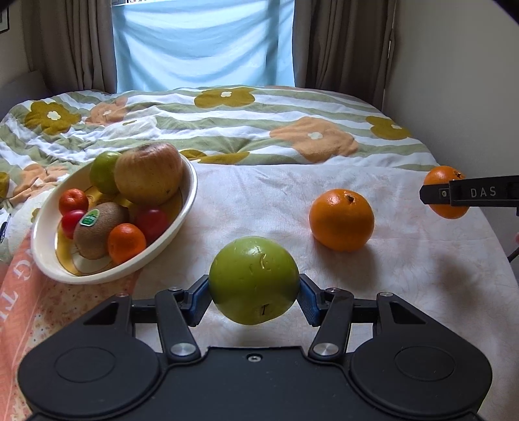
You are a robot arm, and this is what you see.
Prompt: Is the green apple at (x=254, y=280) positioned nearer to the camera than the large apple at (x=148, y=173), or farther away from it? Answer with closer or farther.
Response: closer

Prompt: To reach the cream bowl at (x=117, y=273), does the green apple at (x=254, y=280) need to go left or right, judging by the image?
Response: left

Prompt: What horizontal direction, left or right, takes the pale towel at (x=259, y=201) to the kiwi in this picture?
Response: left

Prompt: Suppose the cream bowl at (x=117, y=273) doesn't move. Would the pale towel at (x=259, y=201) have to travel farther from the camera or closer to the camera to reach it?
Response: closer

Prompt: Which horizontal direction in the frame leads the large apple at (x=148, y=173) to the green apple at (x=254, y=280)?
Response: right

